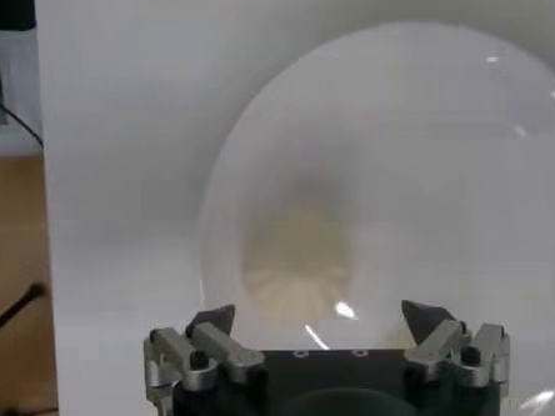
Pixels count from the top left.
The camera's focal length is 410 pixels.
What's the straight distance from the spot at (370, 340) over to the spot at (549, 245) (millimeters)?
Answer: approx 157 millimeters
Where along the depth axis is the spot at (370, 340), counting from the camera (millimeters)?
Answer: Roughly 310 millimeters from the viewpoint.
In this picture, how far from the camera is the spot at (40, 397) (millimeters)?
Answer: Estimated at 1046 millimeters.
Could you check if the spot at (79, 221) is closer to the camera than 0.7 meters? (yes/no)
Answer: yes
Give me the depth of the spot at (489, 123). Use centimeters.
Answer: It's about 29.4 centimeters away.
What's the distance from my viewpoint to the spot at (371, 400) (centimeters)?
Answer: 13.1 centimeters.
